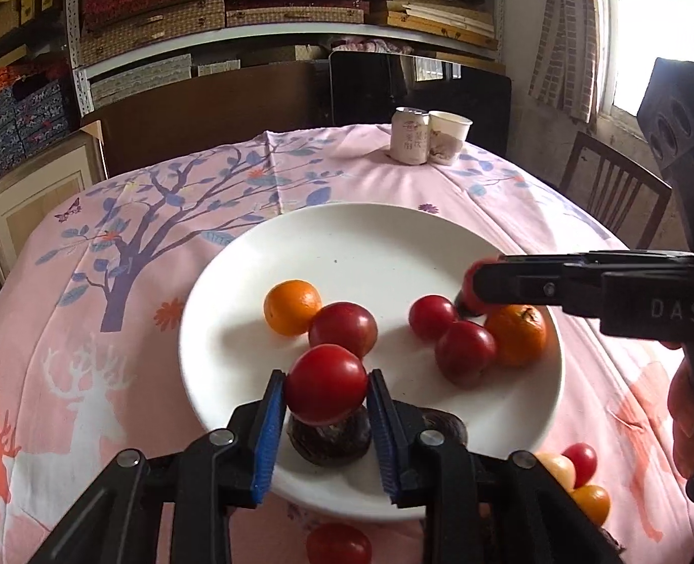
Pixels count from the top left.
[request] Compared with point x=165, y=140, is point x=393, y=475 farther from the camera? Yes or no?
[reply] no
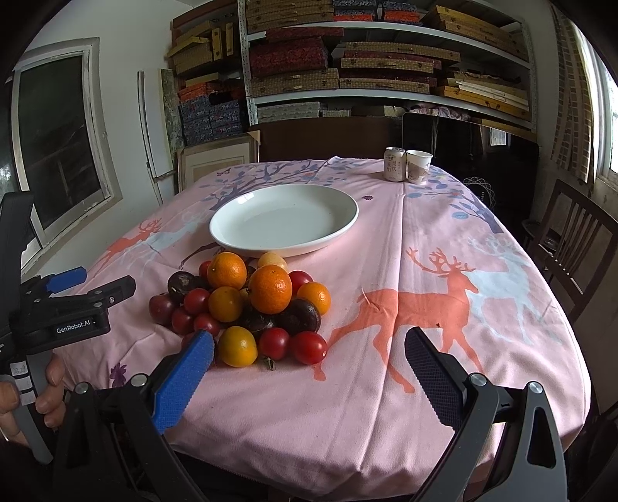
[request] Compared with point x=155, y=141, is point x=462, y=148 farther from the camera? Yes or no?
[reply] no
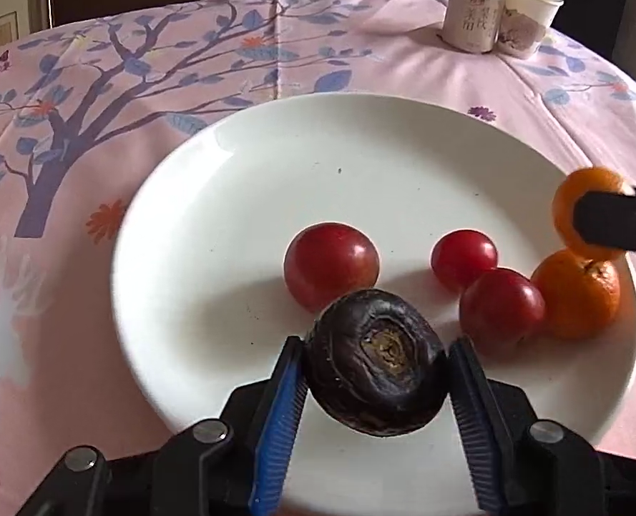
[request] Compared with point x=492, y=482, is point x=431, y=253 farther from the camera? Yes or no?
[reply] yes
